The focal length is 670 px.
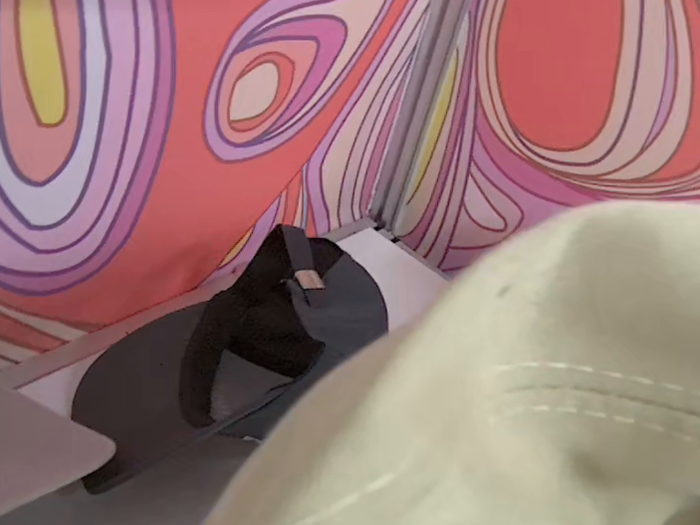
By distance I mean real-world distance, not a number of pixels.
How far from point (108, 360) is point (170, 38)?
0.790 ft

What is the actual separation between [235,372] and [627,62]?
0.50 metres

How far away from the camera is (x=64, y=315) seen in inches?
23.84

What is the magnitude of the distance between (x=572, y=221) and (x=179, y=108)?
53.7cm

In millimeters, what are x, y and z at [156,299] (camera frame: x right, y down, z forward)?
(-179, 35, 686)

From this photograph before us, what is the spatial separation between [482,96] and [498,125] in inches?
1.53

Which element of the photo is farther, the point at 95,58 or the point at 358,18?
the point at 358,18

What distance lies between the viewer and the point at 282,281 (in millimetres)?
540

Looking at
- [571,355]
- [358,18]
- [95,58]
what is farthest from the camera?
[358,18]

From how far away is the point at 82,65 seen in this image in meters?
0.52

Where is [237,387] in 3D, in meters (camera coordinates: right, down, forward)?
(-0.089, 0.100, 0.583)

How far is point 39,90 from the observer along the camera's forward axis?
1.639 ft

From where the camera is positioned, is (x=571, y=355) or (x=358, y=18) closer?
(x=571, y=355)

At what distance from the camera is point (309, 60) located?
2.267ft

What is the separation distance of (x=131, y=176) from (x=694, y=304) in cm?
55.0

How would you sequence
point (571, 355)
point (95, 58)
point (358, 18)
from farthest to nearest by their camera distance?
1. point (358, 18)
2. point (95, 58)
3. point (571, 355)

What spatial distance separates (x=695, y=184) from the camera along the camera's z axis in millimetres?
680

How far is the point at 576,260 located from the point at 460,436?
0.03 meters

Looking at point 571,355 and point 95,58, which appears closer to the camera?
point 571,355

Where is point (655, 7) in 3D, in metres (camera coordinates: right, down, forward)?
(0.321, -0.248, 0.665)

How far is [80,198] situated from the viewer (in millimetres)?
567

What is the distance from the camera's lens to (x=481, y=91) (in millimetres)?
817

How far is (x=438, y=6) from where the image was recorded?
80.4 cm
